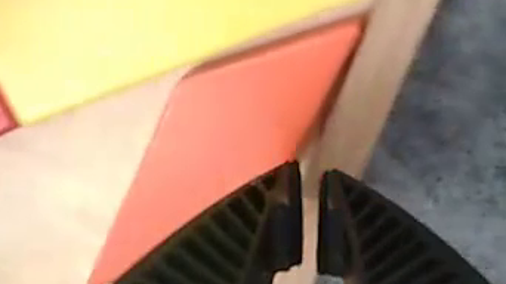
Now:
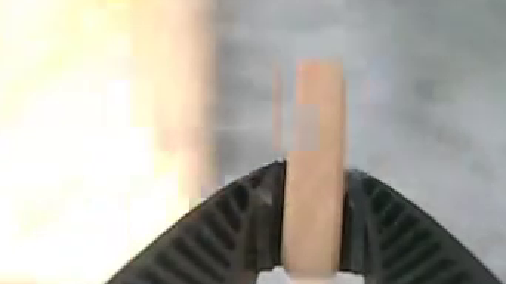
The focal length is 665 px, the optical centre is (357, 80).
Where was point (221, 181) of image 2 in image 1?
hidden
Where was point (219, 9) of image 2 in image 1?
[417, 68]
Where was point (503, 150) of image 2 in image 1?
out of view
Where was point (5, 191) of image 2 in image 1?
[80, 206]
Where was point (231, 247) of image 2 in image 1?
on the gripper
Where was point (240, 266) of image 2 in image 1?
on the gripper
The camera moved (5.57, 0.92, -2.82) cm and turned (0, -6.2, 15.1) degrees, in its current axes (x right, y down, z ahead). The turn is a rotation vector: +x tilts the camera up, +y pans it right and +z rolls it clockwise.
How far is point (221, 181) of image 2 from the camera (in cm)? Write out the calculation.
In image 1: hidden, so can't triangulate
Estimated depth ≈ 16.8 cm
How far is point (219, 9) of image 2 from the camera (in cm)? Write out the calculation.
In image 1: (417, 68)
Lens distortion: small
Corrected for the turn = (417, 68) rotated by (0, 6.2, -15.1) degrees = (484, 43)
Shift in x = 484 - 219 = 265 px
Pixels from centre = 484 - 357 = 127 px
Depth = (focal length * move right - pixels from centre * move ahead) / shift = (665 * 5.57 - 127 * (-2.82)) / 265 = (3704.05 - (-358.14)) / 265 = 4062.19 / 265 = 15.3 cm
